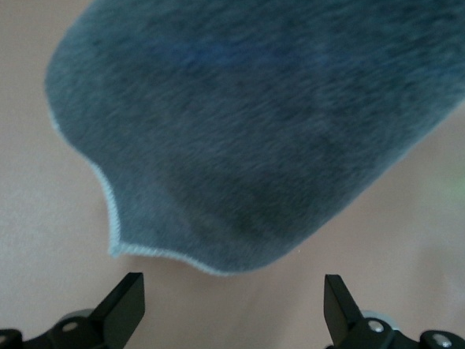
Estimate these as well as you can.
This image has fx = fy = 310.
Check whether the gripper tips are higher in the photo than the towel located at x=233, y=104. no
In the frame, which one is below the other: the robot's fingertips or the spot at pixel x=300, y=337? the spot at pixel x=300, y=337
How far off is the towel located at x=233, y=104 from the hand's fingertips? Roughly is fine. 10 centimeters
